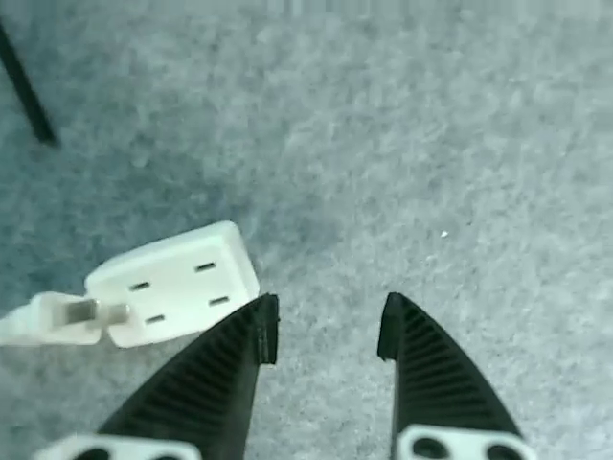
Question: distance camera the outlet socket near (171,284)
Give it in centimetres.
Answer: 13.0 cm

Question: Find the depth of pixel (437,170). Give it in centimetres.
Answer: 14.3 cm

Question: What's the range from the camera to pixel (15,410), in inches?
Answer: 6.4 in

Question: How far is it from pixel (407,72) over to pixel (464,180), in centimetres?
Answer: 4.0 cm

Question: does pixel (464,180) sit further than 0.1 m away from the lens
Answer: yes

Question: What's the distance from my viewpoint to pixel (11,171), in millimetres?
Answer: 140 mm

